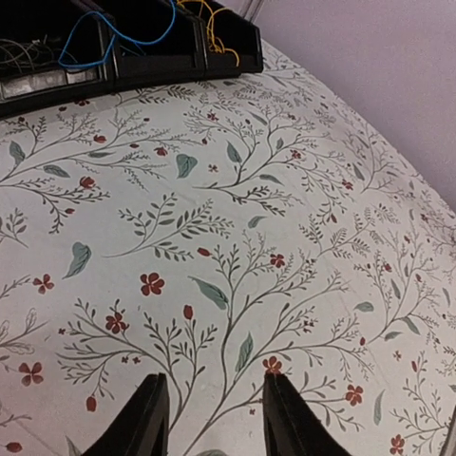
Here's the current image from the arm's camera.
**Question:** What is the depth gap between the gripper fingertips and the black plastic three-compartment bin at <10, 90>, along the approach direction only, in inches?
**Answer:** Estimated 6.6 in.

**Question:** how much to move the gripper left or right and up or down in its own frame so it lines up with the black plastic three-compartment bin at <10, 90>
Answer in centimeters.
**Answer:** Move 16.3 cm to the left and 9.3 cm up.

